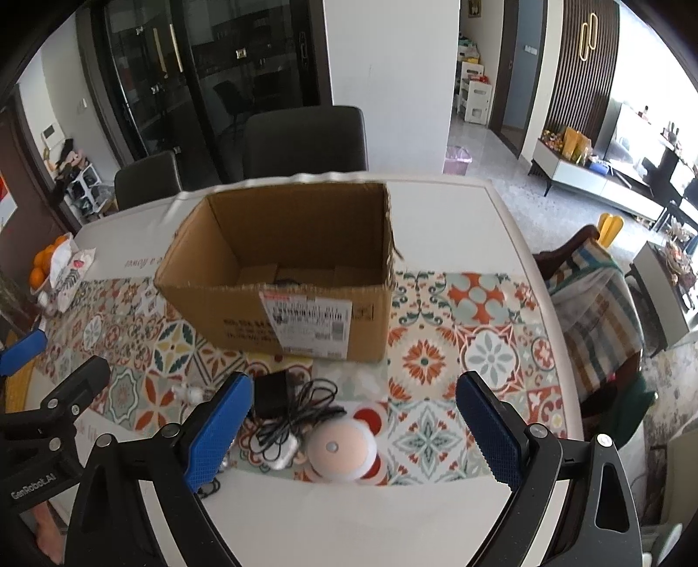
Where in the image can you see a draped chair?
(598, 297)

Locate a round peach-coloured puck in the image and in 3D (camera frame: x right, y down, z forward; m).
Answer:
[343,449], at (-0.010, 0.146, 0.235)

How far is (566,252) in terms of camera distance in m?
0.40

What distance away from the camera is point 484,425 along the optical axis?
0.08 metres

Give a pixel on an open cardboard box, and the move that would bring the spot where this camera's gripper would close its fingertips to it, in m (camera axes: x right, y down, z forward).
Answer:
[279, 314], offset (-0.064, -0.024, 0.097)

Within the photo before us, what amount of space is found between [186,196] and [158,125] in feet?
4.52

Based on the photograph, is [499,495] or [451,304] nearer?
[499,495]

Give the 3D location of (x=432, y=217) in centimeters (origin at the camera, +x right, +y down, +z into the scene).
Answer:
(14.6, -15.2, 46.5)

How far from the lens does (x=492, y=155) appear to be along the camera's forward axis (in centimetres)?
213.1

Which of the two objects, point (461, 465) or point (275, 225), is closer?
point (461, 465)

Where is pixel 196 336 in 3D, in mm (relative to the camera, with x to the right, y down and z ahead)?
(-235, 53, 352)

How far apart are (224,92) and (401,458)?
1721 mm

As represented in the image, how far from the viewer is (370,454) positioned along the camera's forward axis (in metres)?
0.24

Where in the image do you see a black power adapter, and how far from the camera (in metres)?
[271,393], 0.272 metres

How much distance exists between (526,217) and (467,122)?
205.8 cm

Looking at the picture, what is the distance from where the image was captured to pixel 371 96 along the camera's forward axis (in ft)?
3.38

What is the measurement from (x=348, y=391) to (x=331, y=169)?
616mm

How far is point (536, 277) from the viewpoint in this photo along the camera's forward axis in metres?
0.37

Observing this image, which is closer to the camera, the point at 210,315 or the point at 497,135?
the point at 210,315

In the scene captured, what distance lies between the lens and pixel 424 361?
12.48 inches

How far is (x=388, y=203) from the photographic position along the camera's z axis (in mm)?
245
